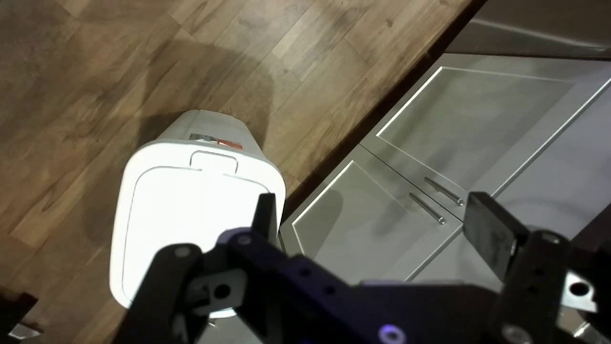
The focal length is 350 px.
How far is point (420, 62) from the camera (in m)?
1.30
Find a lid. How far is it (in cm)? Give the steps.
Pixel: (186, 220)
Endpoints: (112, 240), (253, 156)
Apparent span = √((253 - 112)² + (240 - 156)²) = 164 px
Physical span ≈ 31.7 cm
Distance from the camera = focal length × physical span / apparent span = 350 × 31.7 / 164 = 67.7 cm
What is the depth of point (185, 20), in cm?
108.7
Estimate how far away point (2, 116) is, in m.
1.07
